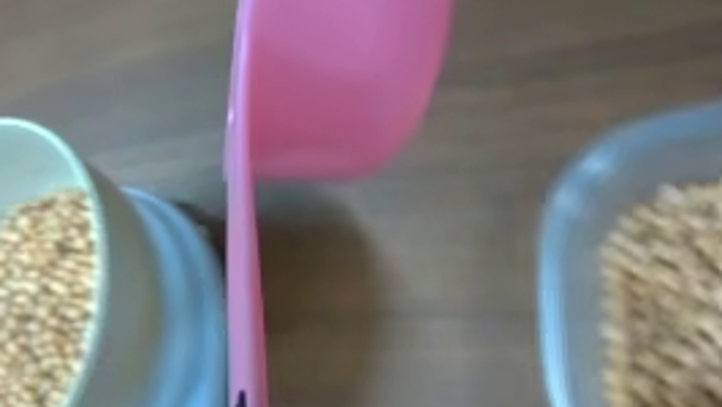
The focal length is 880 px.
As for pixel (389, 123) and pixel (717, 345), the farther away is pixel (717, 345).
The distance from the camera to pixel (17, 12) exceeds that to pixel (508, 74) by eighteen centimetres.
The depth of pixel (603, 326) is twenty-nine centimetres.
